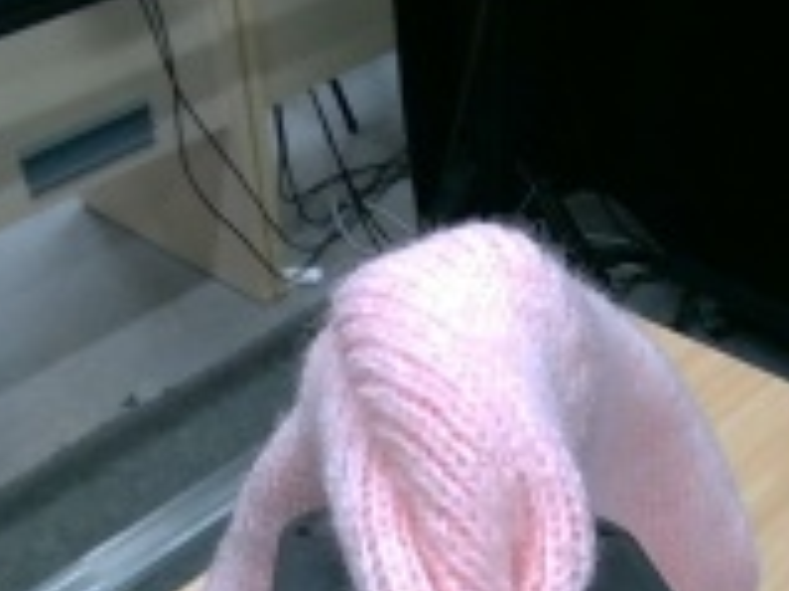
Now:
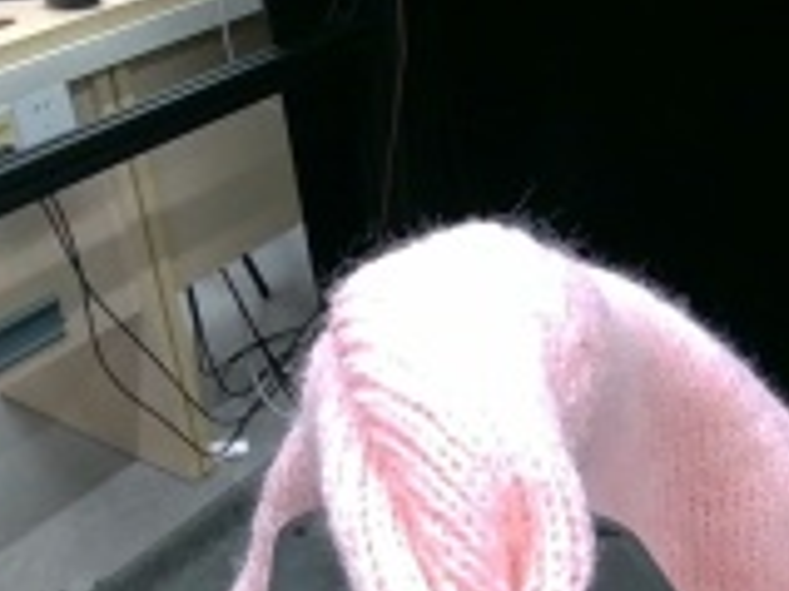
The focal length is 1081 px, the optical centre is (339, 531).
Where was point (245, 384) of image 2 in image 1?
[324, 215]
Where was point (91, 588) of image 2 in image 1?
[159, 394]
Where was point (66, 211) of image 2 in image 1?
[165, 11]
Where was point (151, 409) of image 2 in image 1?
[231, 225]
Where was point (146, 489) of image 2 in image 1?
[219, 306]
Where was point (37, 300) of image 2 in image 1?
[129, 102]
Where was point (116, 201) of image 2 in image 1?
[213, 6]
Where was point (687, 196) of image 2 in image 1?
[787, 45]
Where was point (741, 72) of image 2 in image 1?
out of view
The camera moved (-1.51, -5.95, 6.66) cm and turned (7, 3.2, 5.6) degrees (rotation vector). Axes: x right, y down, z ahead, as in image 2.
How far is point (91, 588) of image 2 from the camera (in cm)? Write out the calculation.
Match in image 1: (159, 394)
Lens distortion: small
Without the rotation = (159, 394) rotated by (-7, -3.2, -5.6) degrees = (92, 547)
Shift in y = 547 - 588 = -41 px
Pixels from centre = 547 - 531 = 16 px
Depth = (focal length × move down - pixels from centre × move ahead) / shift = (1081 × (-5.95) - 16 × 6.66) / (-41) = (-6431.95 - 106.56) / (-41) = -6538.51 / (-41) = 159.5 cm
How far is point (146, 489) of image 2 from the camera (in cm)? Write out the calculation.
Match in image 1: (219, 306)
Lens distortion: small
Without the rotation = (219, 306) rotated by (-7, -3.2, -5.6) degrees = (145, 455)
Shift in y = 455 - 489 = -34 px
Pixels from centre = 455 - 531 = -76 px
Depth = (focal length × move down - pixels from centre × move ahead) / shift = (1081 × (-5.95) - (-76) × 6.66) / (-34) = (-6431.95 - (-506.16)) / (-34) = -5925.79 / (-34) = 174.3 cm
